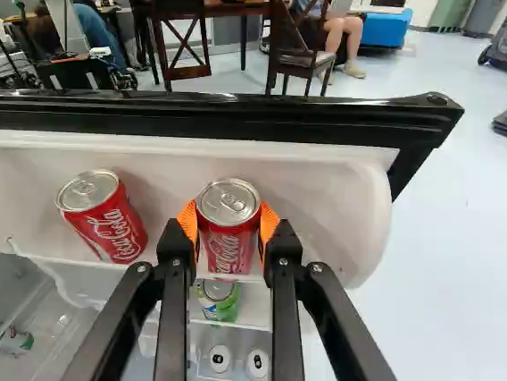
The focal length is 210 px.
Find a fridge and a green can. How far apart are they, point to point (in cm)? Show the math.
Fridge: pixel (328, 162), depth ≈ 17.0 cm
Green can: pixel (218, 296), depth ≈ 29.5 cm
Offset in the image plane ≈ 20.3 cm
Depth offset = 29.5 - 17.0 = 12.5 cm
Distance = sqrt(offset in the image plane^2 + depth offset^2) = sqrt(20.3^2 + 12.5^2) = 23.8 cm
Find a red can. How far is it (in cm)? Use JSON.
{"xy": [93, 202], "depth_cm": 18.1}
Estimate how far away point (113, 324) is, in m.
0.092
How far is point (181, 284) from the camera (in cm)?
11.4
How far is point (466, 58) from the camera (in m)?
3.299
